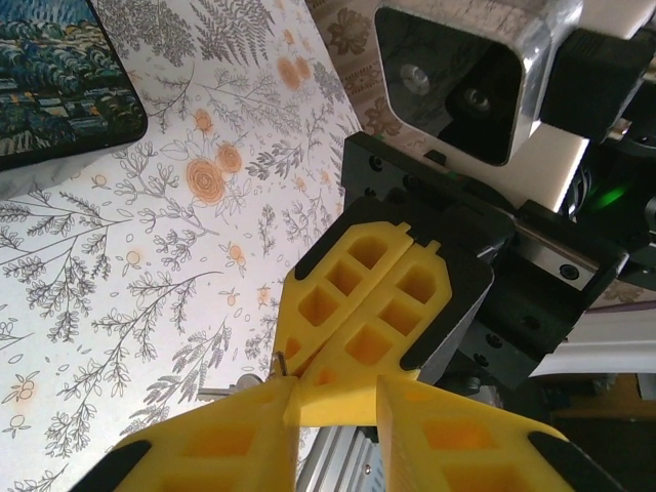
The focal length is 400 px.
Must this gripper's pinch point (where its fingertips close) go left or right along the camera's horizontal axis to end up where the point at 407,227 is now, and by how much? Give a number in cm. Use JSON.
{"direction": "right", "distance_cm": 2.3}

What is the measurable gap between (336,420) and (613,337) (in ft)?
1.217

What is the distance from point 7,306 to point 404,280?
0.210 m

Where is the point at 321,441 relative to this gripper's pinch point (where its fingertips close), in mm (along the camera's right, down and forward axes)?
(-12, 156, 295)

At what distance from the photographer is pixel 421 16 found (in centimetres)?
9.2

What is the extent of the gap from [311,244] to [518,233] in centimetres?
32.2

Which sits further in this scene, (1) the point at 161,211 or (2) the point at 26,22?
(1) the point at 161,211

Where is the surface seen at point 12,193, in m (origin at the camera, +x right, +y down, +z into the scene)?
(-0.174, -0.029, 0.215)

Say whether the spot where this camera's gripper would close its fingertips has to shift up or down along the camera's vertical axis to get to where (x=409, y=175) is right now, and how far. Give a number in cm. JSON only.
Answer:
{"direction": "up", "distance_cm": 5.9}

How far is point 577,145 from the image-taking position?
11.8 cm

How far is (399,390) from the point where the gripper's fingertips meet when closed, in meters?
0.019

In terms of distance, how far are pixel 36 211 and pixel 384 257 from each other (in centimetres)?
21.2

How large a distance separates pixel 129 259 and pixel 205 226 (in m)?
0.073

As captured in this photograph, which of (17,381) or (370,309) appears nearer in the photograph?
(370,309)

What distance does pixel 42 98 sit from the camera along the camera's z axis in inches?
6.29

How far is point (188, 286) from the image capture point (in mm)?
300

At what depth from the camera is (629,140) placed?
156mm

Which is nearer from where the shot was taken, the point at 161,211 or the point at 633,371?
the point at 161,211

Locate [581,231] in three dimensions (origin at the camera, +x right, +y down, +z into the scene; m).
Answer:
(0.082, -0.005, 0.130)

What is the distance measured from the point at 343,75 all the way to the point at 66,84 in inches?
21.41

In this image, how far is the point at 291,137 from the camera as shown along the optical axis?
45.7 centimetres

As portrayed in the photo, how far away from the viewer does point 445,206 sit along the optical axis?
137mm

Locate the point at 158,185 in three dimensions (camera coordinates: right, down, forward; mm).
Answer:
(-129, -46, 297)

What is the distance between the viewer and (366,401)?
0.357 ft

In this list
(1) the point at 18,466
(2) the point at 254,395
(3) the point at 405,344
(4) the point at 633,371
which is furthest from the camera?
(4) the point at 633,371

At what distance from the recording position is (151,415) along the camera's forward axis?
0.255 metres

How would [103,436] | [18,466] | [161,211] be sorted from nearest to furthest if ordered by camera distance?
[18,466], [103,436], [161,211]
